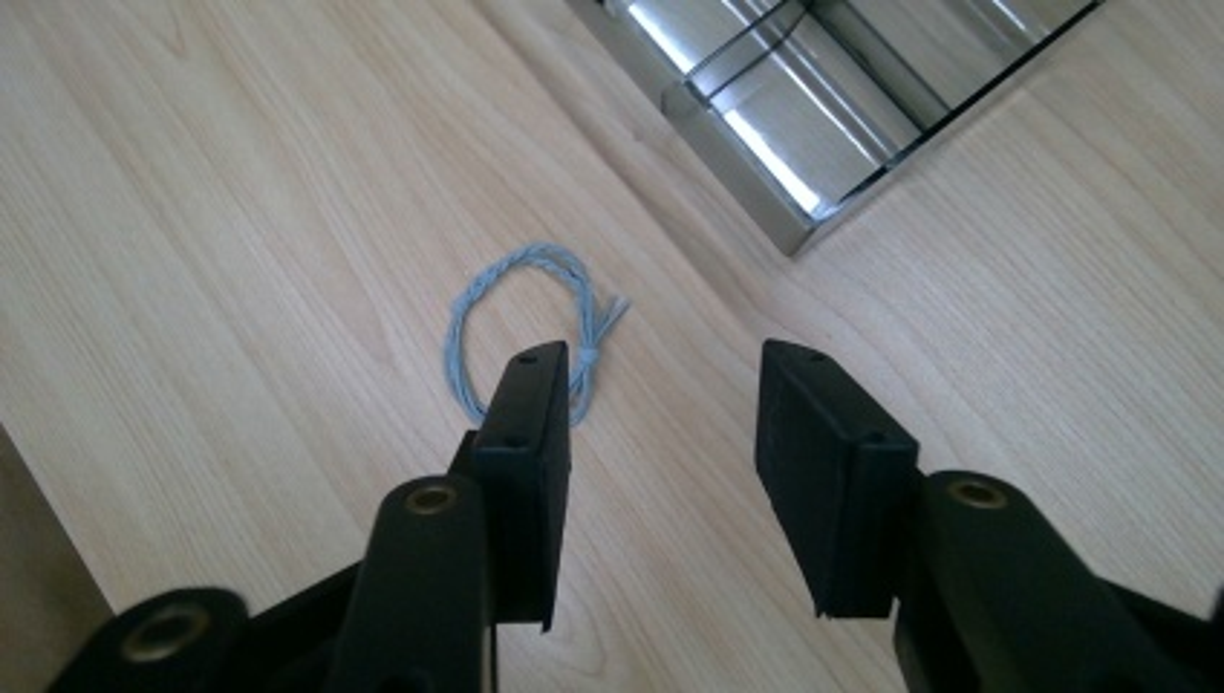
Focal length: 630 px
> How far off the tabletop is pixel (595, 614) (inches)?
0.0
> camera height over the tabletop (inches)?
8.0
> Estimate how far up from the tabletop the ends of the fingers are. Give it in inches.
3.5
